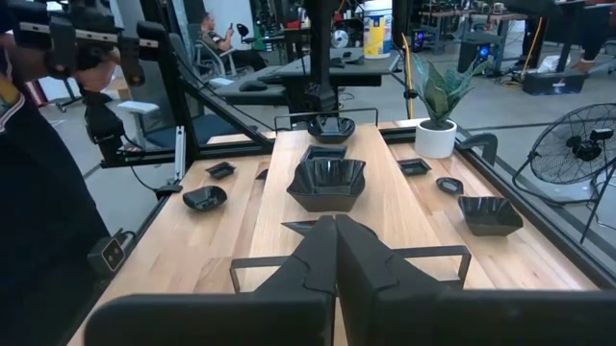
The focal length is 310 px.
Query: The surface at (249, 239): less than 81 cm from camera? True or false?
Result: True.
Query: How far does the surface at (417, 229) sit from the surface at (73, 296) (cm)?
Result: 51.5
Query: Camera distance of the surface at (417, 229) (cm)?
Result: 33.6
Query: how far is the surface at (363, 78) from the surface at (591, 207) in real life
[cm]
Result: 176.0
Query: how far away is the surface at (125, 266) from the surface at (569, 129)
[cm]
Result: 230.9
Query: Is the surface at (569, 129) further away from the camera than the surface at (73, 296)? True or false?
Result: True.
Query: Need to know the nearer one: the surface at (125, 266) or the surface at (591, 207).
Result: surface at (125, 266)
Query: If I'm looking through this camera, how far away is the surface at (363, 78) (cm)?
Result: 110.8
